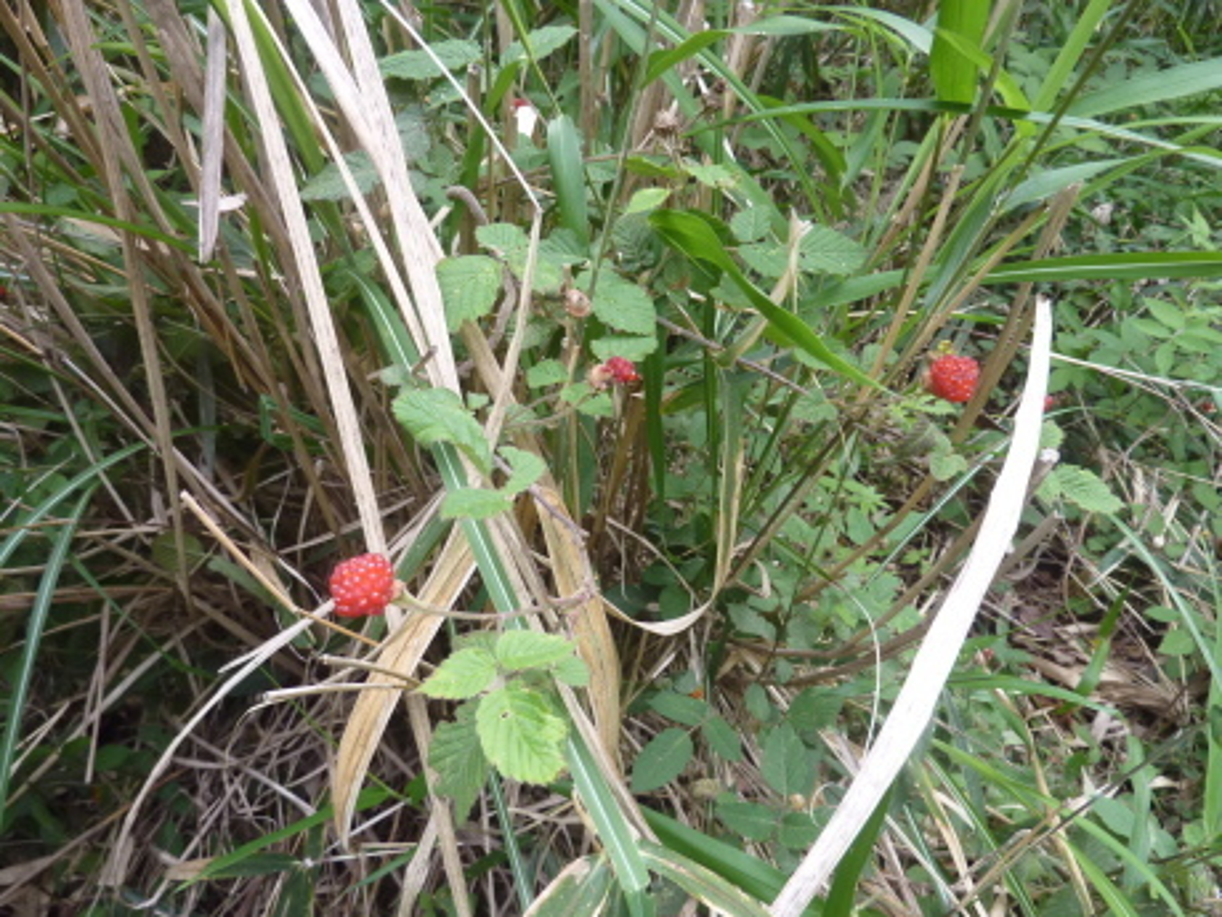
Input: How wide is the small green leaflet at [458, 761], so I know how far to open the claw?
Output: About 2 cm.
Input: From this vantage point, how far off is the small green leaflet at [458, 761]?
Output: Depth: 40 cm.
